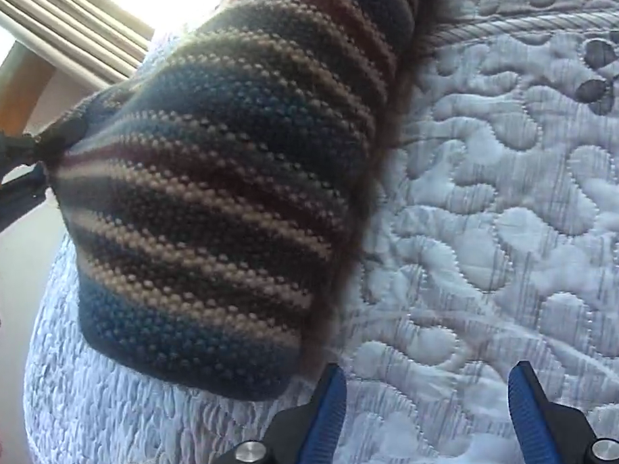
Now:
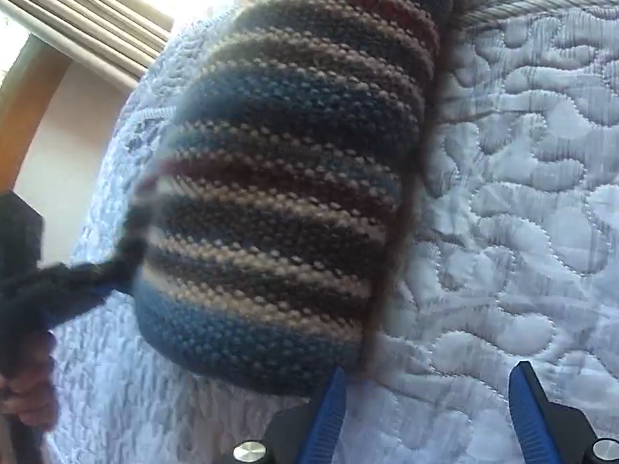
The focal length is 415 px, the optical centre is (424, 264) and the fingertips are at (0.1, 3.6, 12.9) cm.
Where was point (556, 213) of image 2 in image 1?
[464, 234]
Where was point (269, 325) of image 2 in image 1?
[219, 328]
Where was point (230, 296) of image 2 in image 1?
[180, 298]
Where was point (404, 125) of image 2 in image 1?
[351, 142]
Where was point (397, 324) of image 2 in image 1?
[324, 333]
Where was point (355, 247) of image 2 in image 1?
[294, 258]
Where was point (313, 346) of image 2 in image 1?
[257, 350]
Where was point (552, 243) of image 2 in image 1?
[458, 262]
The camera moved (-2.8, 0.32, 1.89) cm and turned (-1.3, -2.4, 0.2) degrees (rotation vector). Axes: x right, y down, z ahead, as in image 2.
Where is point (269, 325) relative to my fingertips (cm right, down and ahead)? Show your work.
In image 1: (219, 328)
Lens distortion: too large to triangulate
Depth ≈ 15.3 cm
Right of the camera ≈ -6.1 cm
Down from the camera ≈ 2.4 cm
Offset = (right, down, depth) − fingertips = (-6.1, 2.4, 15.3) − (0.1, 3.6, 12.9) = (-6.2, -1.2, 2.4) cm
Between the fingers? no
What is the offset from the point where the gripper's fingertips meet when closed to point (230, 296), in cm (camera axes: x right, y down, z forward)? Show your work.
In image 1: (180, 298)
Lens distortion: too large to triangulate
Depth ≈ 15.0 cm
Right of the camera ≈ -7.6 cm
Down from the camera ≈ 1.3 cm
Offset = (right, down, depth) − fingertips = (-7.6, 1.3, 15.0) − (0.1, 3.6, 12.9) = (-7.7, -2.3, 2.1) cm
Between the fingers? no
